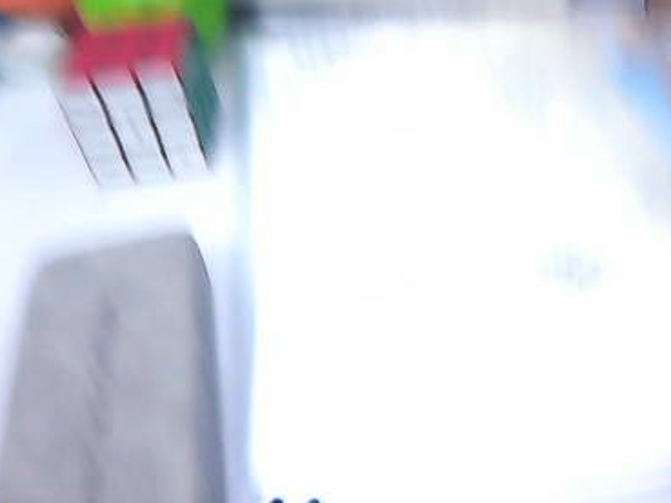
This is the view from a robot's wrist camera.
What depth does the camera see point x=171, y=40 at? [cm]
38.9
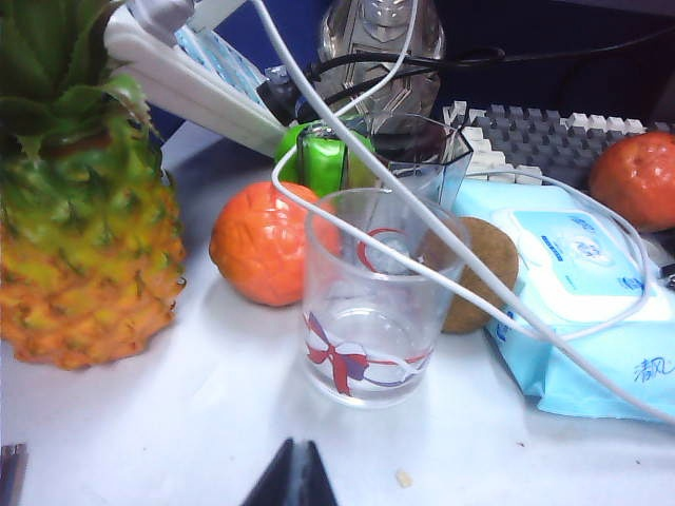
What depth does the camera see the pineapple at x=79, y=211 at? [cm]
19.9
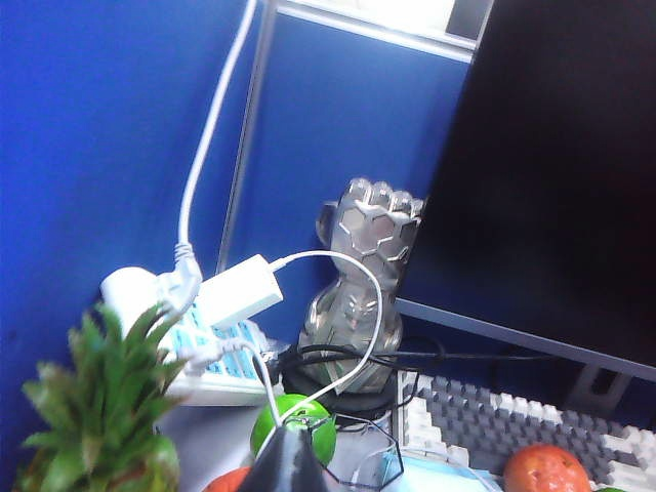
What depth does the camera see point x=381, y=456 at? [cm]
50.8
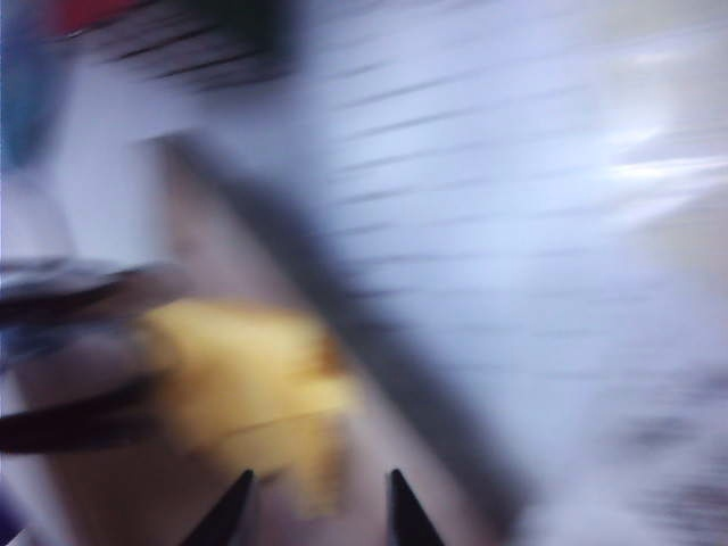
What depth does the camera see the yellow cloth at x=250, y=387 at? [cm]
16.6
